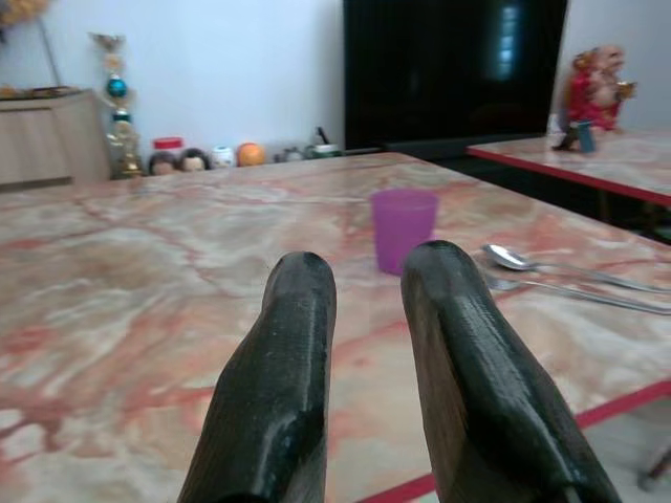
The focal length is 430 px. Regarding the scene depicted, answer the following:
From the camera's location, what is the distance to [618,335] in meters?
0.360

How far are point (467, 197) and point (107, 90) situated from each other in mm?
1264

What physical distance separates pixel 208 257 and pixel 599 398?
0.431 meters

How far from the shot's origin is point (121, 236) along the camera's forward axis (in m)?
0.610

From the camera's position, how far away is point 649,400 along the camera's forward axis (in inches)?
12.06

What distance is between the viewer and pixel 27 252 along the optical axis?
56.8 cm

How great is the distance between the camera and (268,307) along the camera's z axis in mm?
79

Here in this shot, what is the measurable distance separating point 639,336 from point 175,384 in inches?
14.95

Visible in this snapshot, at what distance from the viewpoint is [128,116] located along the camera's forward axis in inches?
56.55

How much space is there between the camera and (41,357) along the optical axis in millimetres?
354

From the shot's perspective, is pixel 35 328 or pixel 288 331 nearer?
pixel 288 331

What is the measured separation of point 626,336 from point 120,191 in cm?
86.0

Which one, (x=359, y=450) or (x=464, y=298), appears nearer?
(x=464, y=298)

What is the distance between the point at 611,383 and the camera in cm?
30.9

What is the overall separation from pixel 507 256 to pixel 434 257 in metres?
0.404

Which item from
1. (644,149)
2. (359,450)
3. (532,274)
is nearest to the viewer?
(359,450)

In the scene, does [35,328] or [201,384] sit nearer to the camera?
[201,384]

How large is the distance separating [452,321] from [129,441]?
0.276 m

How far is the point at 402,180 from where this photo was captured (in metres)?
0.859

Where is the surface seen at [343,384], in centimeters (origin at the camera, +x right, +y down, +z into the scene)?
(0.2, 9.8, 31.6)

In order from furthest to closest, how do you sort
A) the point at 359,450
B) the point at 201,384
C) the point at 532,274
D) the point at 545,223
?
1. the point at 545,223
2. the point at 532,274
3. the point at 201,384
4. the point at 359,450

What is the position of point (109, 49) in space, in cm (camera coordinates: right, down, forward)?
(-75.1, -65.7, 137.3)

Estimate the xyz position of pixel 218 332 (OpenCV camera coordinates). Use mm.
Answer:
(-109, 73, 380)
